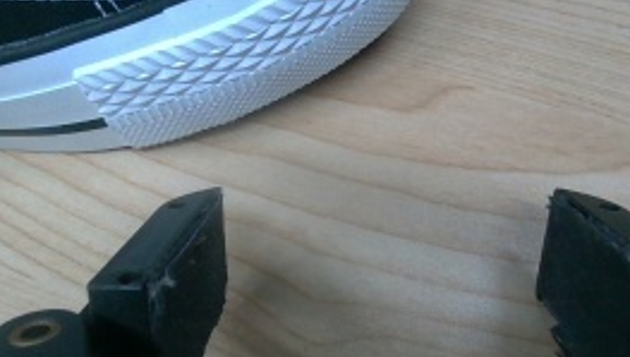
Need depth of the white ribbed rubber toe cap located at (255, 49) from the camera.
Answer: 4.4 inches.
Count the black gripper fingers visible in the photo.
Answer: There are two black gripper fingers visible.
What's the as-the-crow-flies distance from the spot at pixel (267, 13) to the white ribbed rubber toe cap located at (255, 49)?
Answer: 0.3 inches.
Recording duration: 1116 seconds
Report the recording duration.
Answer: 1116 seconds
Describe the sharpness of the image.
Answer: The image is somewhat soft and low in resolution, though the main shapes are still clear.
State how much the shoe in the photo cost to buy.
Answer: The photo doesn't show the shoe's price, so I can't tell.
